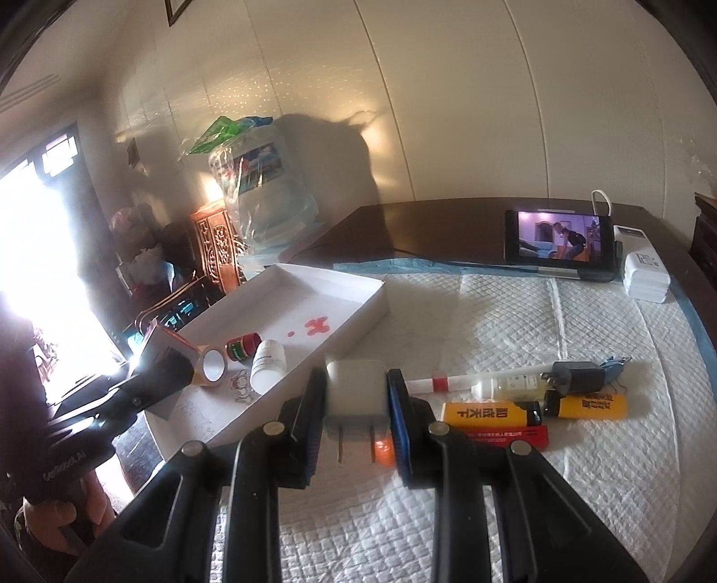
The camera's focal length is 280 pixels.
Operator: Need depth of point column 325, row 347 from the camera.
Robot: Roughly 25.9 cm.
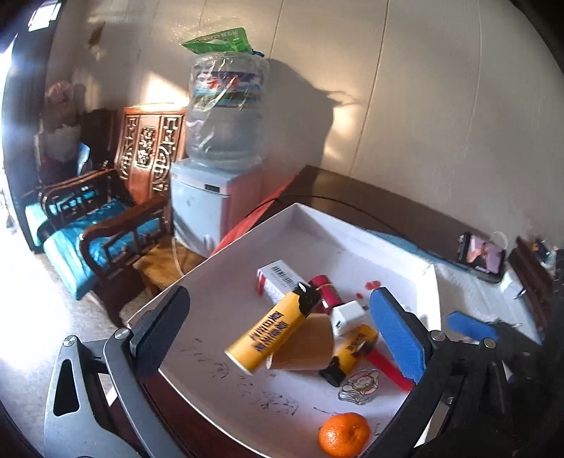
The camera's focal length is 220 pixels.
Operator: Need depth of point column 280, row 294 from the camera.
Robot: Roughly 19.8 cm.
